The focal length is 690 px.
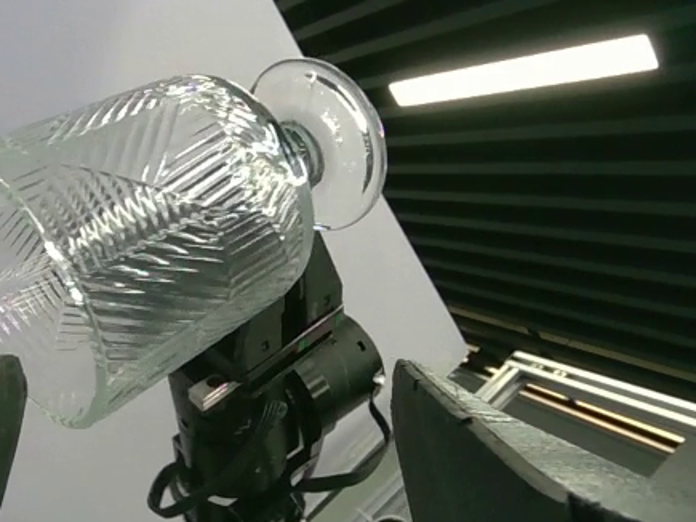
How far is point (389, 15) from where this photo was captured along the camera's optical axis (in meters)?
2.841

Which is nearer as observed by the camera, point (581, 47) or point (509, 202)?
point (581, 47)

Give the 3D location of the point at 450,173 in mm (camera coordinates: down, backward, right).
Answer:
(-383, -3203, 438)

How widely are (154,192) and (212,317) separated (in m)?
0.033

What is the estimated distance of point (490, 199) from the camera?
3.132m

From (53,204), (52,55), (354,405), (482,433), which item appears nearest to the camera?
(482,433)

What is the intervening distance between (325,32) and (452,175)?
0.844m

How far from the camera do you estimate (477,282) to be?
12.007 ft

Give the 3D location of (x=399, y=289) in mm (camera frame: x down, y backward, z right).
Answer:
(43, -1072, 73)

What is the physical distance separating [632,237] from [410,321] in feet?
6.361

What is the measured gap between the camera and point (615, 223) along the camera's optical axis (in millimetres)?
2781

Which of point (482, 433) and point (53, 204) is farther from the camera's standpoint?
point (53, 204)

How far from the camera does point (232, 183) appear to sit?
152 millimetres

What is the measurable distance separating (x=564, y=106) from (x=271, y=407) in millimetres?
2420

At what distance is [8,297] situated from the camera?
15.0 centimetres

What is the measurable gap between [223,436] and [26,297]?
0.650ft

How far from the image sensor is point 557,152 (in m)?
2.723

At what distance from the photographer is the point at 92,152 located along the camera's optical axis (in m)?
0.138

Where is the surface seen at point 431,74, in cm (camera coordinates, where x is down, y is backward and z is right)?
(-72.4, -282.1, 31.1)

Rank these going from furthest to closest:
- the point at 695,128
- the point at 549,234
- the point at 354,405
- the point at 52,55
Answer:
the point at 549,234
the point at 695,128
the point at 52,55
the point at 354,405

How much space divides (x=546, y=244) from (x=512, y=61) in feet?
2.941

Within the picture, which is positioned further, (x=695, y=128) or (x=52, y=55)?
(x=695, y=128)

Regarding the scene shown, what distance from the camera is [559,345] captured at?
3.513m
